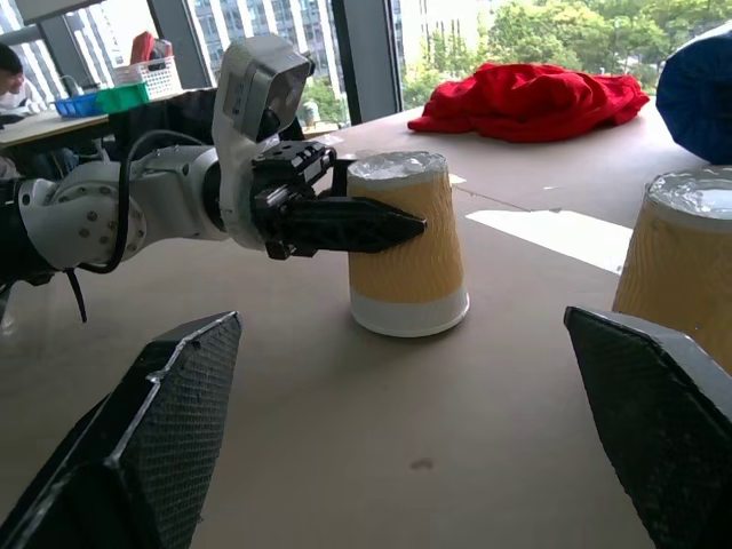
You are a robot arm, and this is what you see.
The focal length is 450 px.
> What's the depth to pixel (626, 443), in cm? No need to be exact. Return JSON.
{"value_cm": 8}
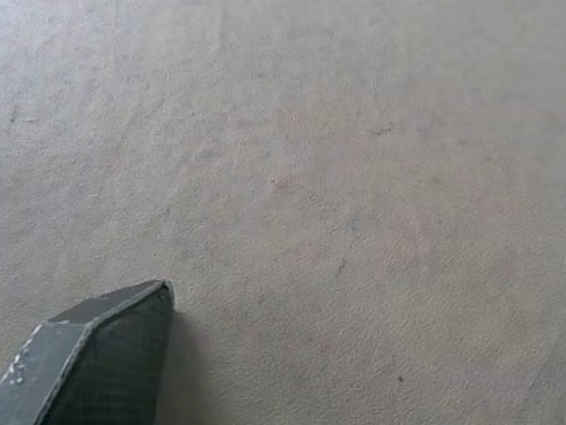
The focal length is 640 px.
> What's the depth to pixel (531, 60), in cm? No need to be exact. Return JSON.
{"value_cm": 14}
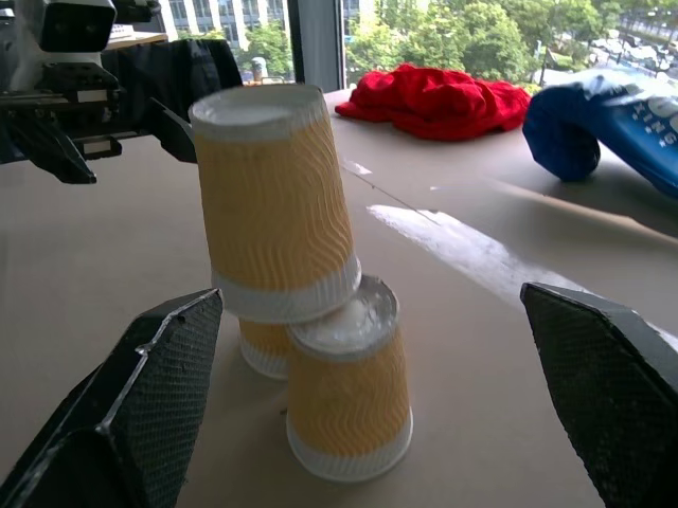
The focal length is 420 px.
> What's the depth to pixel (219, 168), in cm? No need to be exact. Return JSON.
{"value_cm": 15}
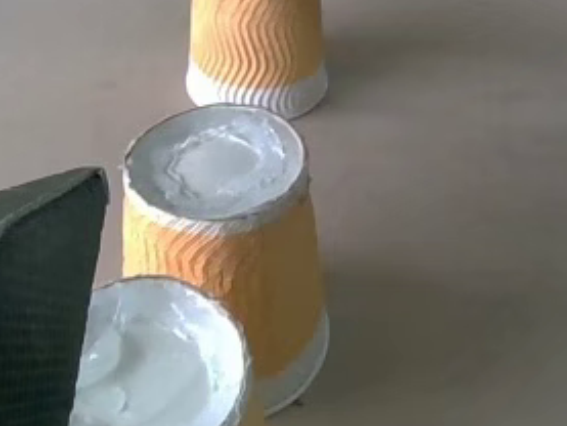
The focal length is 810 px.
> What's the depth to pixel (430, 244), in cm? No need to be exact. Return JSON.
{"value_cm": 32}
